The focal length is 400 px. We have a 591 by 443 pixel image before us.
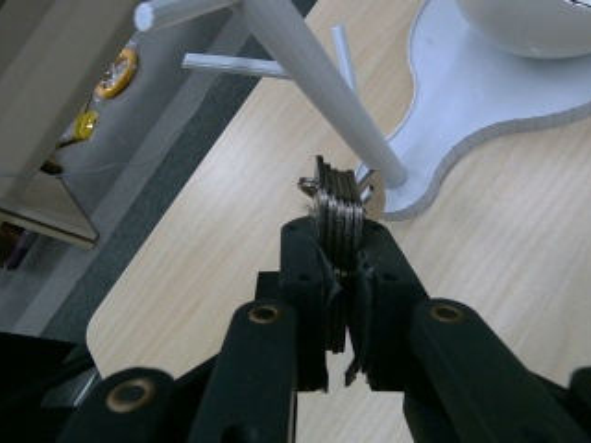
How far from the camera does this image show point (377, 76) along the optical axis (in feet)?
1.128

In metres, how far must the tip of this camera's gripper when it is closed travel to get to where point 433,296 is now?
0.167

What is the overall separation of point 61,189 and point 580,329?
2250mm

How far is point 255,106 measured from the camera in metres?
0.417

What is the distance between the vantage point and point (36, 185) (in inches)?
73.09

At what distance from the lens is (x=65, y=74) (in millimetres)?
1401

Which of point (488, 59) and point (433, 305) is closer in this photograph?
point (433, 305)

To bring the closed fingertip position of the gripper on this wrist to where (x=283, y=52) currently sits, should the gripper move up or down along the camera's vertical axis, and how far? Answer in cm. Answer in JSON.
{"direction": "up", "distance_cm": 7.9}

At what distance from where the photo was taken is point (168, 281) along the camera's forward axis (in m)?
0.391

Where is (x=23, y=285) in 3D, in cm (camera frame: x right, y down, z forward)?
(-137.5, 32.2, 202.2)

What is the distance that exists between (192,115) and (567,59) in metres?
1.615

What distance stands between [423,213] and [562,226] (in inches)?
3.23

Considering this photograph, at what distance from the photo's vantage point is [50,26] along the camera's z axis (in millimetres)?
1296

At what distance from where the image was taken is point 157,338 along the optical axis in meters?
0.370

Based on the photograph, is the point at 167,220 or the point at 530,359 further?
the point at 167,220

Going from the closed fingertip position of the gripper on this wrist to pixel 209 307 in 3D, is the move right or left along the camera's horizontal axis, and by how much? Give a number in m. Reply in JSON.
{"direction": "left", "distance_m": 0.086}

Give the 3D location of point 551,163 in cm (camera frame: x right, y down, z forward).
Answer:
(15.9, -3.6, 24.6)

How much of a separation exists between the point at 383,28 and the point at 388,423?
0.321m

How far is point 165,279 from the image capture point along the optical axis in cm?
39.5

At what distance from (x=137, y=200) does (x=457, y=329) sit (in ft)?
5.846

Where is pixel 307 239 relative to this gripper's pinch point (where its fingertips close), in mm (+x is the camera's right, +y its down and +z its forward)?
(-8, -3, -9)

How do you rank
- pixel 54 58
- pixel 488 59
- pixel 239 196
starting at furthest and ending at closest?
pixel 54 58 → pixel 239 196 → pixel 488 59

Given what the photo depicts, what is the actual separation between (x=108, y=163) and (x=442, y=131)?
6.455 ft

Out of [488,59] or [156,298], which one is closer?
[488,59]

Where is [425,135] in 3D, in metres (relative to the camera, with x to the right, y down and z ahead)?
(0.093, -0.061, 0.285)

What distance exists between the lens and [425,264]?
10.44 inches

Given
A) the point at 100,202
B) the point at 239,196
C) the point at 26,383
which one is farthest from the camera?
the point at 100,202
